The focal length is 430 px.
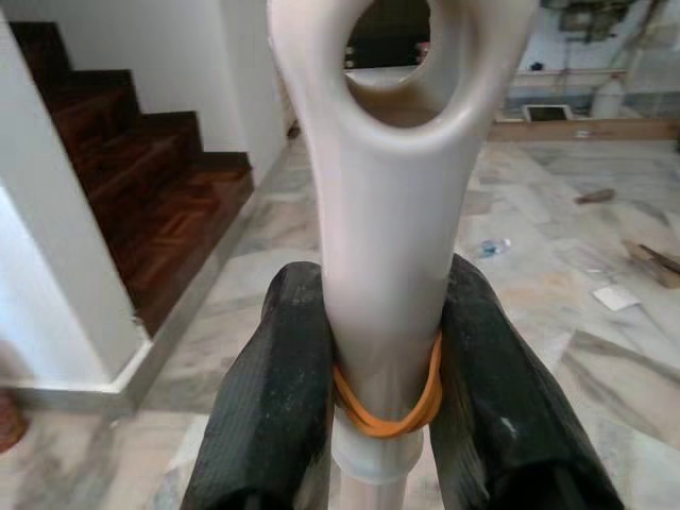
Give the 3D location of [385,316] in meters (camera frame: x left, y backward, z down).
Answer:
(-0.006, -0.066, 0.009)

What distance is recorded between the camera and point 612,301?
1.224 metres

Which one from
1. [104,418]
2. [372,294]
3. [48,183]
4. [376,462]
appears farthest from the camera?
[104,418]

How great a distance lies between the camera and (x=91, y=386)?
3.193 feet

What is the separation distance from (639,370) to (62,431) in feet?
4.430

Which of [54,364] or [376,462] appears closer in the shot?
[376,462]

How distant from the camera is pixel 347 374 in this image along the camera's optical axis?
0.245ft

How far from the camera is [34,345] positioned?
3.021 feet

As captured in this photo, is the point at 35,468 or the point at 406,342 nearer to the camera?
the point at 406,342

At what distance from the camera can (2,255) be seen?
2.643 feet

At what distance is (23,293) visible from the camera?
0.846 meters

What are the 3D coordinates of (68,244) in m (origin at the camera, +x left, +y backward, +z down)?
(0.537, -0.840, -0.018)

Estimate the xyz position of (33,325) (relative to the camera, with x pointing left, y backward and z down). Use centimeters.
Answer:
(64.0, -88.8, 14.8)

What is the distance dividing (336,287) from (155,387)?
3.803 ft

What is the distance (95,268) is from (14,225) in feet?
0.550

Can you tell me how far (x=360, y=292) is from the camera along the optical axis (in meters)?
0.066

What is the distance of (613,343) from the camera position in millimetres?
1092

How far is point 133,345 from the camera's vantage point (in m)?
1.028

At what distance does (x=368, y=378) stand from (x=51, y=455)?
1157 mm

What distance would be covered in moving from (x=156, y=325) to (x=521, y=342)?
1159 mm

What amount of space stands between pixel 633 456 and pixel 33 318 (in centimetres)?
123.8

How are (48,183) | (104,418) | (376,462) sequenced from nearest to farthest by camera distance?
(376,462), (48,183), (104,418)

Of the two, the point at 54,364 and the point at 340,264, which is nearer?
the point at 340,264
